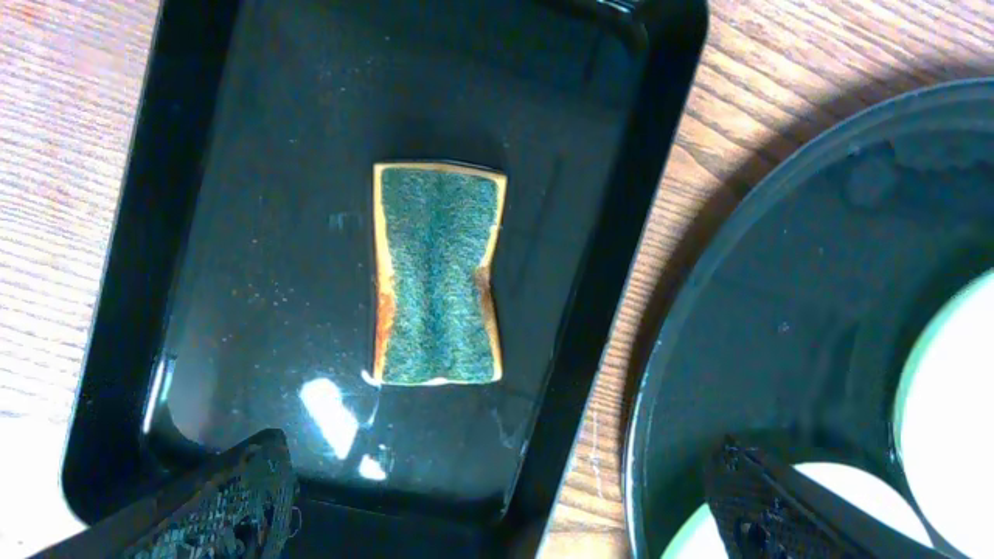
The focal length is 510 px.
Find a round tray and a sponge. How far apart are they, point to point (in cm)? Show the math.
Round tray: at (777, 311), depth ≈ 25.4 cm
Sponge: at (438, 275), depth ≈ 21.4 cm
Offset in the image plane ≈ 16.7 cm
Depth offset = 25.4 − 21.4 = 4.0 cm
Straight-line distance = √(offset in the image plane² + depth offset²) = √(16.7² + 4.0²) = 17.2 cm
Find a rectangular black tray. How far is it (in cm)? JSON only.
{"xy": [204, 233], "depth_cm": 21.5}
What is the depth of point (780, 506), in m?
0.072
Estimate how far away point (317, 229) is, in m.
0.221
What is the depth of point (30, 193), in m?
0.206
